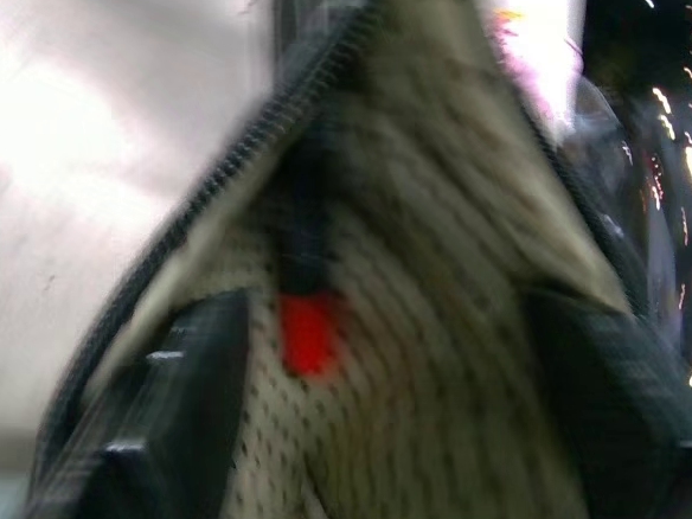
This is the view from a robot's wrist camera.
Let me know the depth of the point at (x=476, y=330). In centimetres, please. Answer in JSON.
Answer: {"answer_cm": 10.5}
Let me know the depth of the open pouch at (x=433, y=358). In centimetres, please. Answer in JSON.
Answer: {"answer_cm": 11.7}
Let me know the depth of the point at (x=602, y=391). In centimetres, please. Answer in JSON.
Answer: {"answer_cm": 7.1}
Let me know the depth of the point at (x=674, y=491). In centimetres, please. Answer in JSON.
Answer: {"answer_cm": 6.0}
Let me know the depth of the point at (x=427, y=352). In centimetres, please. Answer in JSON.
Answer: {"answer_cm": 11.8}
